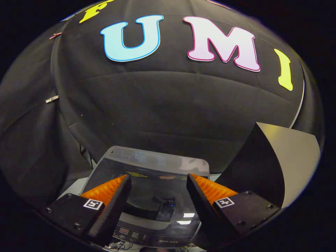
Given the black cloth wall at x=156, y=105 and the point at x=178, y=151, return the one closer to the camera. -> The black cloth wall at x=156, y=105.
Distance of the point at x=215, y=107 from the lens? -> 49.4 cm.
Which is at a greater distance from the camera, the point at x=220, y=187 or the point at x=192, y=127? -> The point at x=192, y=127.
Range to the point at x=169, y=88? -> 47.4 cm.
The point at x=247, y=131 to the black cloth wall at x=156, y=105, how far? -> 51.5 cm.
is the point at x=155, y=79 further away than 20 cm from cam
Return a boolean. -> True
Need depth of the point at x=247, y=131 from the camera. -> 53.3 cm.
